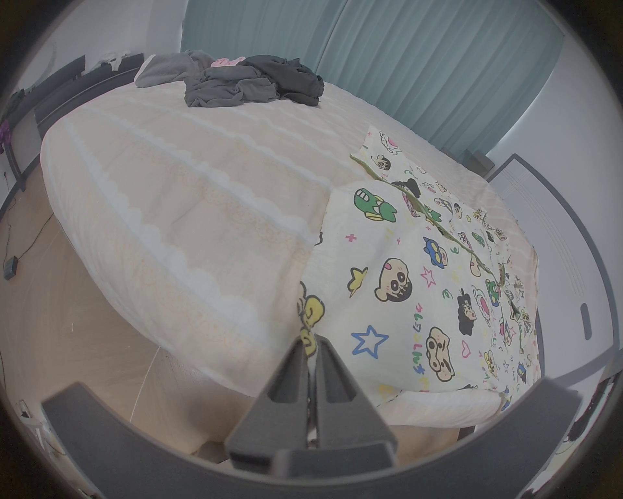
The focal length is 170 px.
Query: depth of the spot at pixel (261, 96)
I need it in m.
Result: Around 0.272 m.
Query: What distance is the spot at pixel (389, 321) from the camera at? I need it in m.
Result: Its depth is about 0.112 m.
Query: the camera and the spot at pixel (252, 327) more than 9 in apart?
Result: Nope.
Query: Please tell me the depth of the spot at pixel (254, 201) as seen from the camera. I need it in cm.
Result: I'd estimate 13.7 cm.
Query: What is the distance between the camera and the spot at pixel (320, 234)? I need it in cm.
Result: About 13.5 cm from the camera.
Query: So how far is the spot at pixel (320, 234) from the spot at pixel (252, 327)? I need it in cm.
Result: approx 8.4 cm
